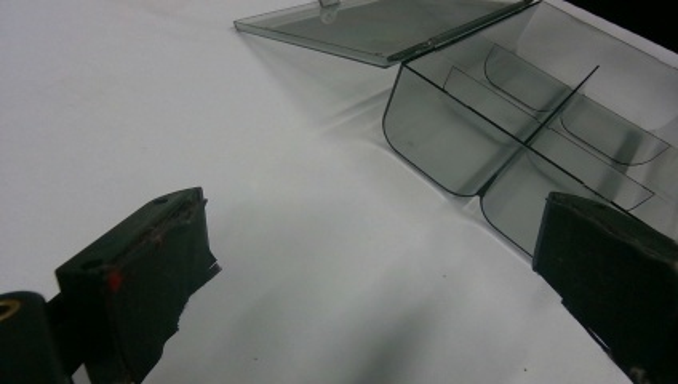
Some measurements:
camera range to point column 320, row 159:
16.9 centimeters
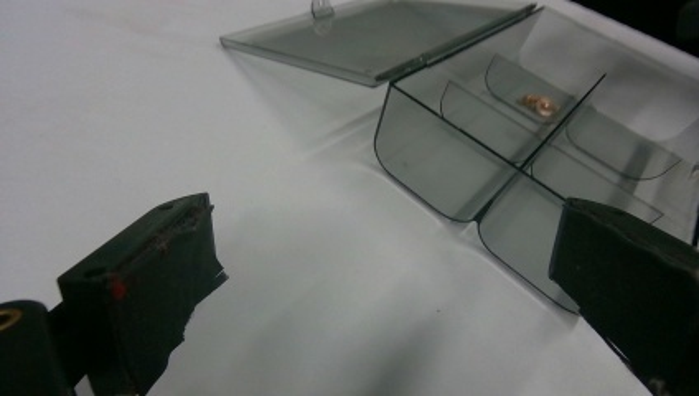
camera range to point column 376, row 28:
27.8 centimeters
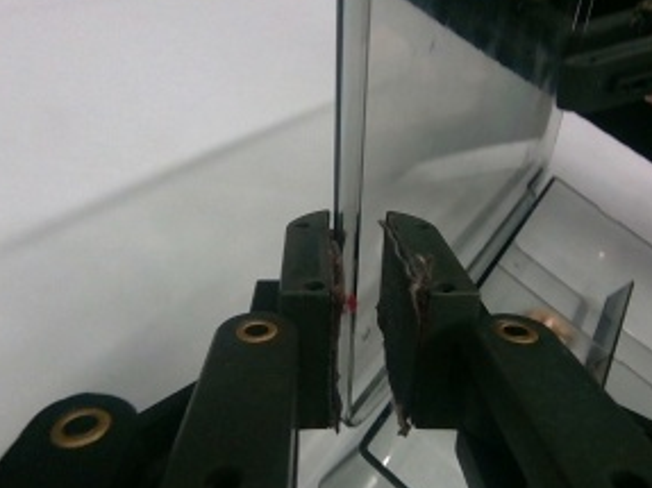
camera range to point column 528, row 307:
23.7 centimeters
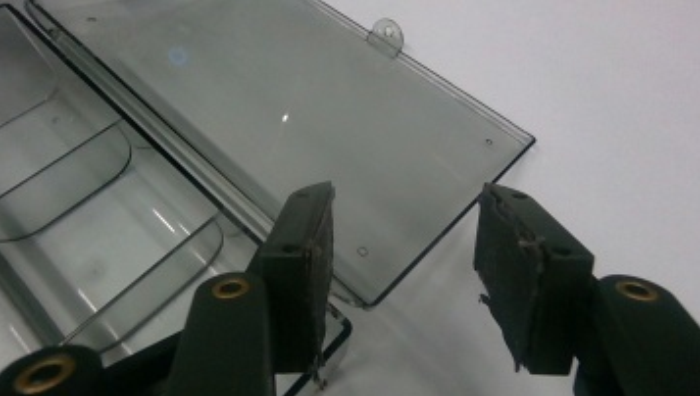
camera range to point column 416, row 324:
15.4 centimeters
